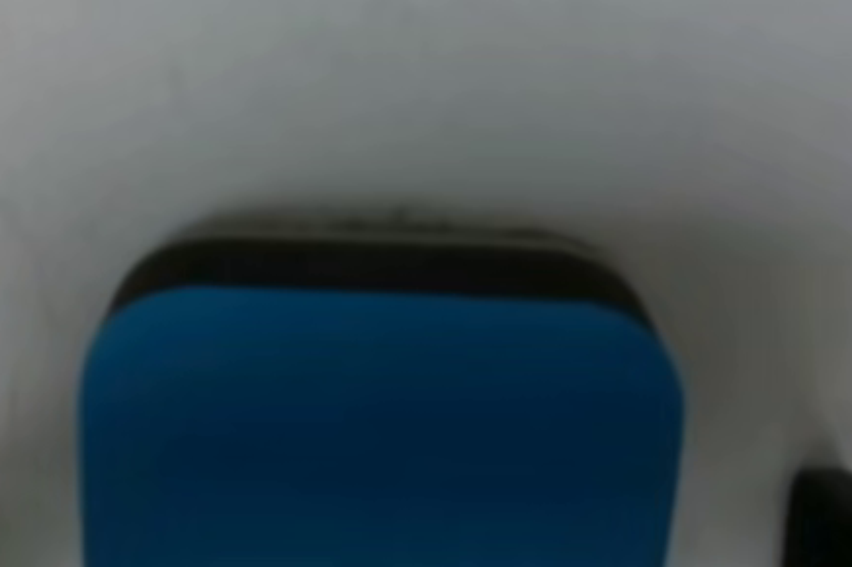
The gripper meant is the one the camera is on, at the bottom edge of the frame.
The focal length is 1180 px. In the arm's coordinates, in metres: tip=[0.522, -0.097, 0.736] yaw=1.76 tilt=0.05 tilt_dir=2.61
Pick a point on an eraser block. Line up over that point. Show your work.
Eraser block: at (383, 491)
Spot straight below the gripper: (378, 545)
Gap right in the image ~ 0.000 m
Gap up in the image ~ 0.016 m
Image right, in the arm's axes = (cos(yaw), sin(yaw)) = (cos(1.76), sin(1.76)) = (-0.188, 0.982)
Image up, in the arm's axes = (-sin(yaw), cos(yaw)) = (-0.982, -0.188)
Move = gap right * image right + gap up * image up = 0.000 * (-0.188, 0.982) + 0.016 * (-0.982, -0.188) = (-0.016, -0.003) m
Target = tip + move = (0.522, -0.097) + (-0.016, -0.003) = (0.506, -0.100) m
Length of the move = sqrt((-0.016)**2 + (-0.003)**2) = 0.016 m
Lined up before the move (within 0.02 m)? 0.016 < 0.02, so yes
